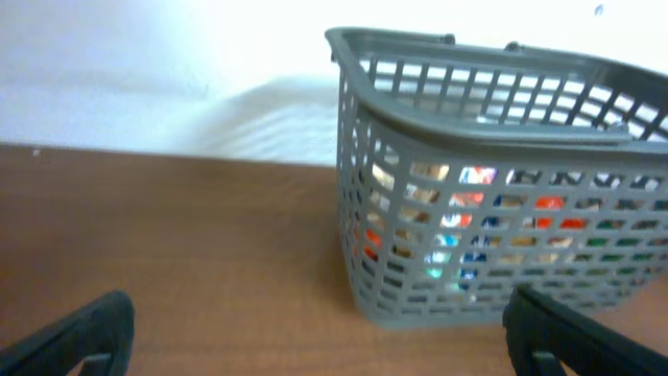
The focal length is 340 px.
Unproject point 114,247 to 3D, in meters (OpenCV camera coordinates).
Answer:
(-0.293, 0.077, 0.446)

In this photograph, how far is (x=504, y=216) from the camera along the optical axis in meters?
0.273

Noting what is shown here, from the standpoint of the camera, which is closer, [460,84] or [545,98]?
[460,84]

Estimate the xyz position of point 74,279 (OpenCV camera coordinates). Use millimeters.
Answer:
(-310, 108, 399)

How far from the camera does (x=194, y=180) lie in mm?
587

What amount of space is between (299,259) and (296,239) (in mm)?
40

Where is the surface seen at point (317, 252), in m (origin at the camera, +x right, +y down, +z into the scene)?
(-0.025, 0.090, 0.483)

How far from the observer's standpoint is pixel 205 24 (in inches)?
20.35

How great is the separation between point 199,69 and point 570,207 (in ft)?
1.780

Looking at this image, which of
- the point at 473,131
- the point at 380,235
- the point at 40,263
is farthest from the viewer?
the point at 40,263

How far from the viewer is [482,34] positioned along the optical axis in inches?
21.69

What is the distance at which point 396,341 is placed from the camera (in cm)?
38.5

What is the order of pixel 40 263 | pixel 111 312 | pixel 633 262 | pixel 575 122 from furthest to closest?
1. pixel 575 122
2. pixel 40 263
3. pixel 633 262
4. pixel 111 312

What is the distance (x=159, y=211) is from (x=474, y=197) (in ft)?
1.478

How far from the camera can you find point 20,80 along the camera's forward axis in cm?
54.4

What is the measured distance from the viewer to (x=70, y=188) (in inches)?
20.87

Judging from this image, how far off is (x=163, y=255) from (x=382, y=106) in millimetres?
374

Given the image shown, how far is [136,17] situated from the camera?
50.5cm

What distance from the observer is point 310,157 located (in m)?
0.662

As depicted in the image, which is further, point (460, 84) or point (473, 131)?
point (460, 84)

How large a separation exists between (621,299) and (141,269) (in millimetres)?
580
